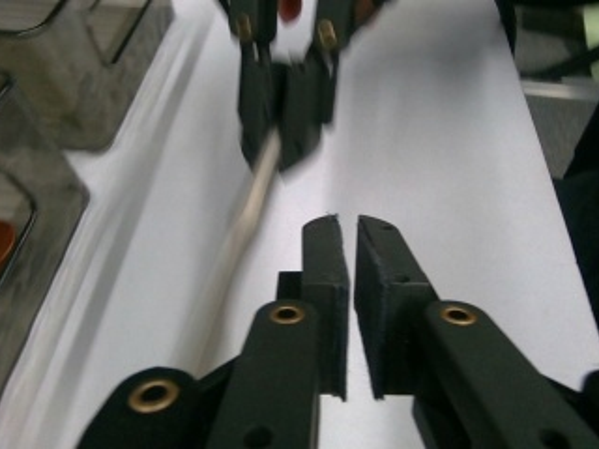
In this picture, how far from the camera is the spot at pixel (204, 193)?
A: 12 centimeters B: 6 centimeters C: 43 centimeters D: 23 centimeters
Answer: D
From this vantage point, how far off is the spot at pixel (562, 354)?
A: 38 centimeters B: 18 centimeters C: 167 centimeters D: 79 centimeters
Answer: B
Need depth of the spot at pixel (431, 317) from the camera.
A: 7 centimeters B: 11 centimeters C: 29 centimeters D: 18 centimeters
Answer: A
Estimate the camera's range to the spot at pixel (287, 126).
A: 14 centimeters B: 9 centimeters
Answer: A
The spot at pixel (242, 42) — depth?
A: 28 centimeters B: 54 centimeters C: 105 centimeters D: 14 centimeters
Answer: D
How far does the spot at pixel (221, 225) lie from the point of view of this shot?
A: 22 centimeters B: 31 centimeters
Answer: A
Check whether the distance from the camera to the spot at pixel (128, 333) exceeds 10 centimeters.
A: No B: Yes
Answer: B
